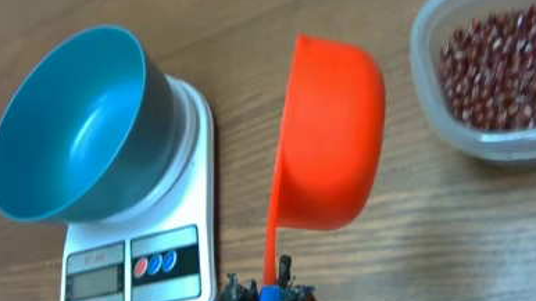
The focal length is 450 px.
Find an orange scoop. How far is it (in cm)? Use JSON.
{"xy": [332, 115], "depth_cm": 12.3}
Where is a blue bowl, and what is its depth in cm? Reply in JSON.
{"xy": [82, 146], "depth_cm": 42.2}
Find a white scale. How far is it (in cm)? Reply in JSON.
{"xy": [138, 255], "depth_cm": 36.2}
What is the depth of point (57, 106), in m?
0.414
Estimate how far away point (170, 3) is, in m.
0.532
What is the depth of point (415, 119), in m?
0.326
